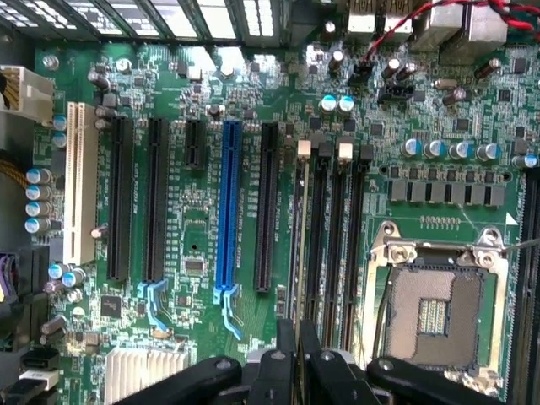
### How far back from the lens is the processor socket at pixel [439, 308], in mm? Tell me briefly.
I'd say 182 mm.

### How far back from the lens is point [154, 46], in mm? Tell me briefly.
I'd say 184 mm.

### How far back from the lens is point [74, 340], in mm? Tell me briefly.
I'd say 192 mm.

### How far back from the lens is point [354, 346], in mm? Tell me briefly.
I'd say 185 mm.

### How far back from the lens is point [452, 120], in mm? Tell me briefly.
I'd say 179 mm.

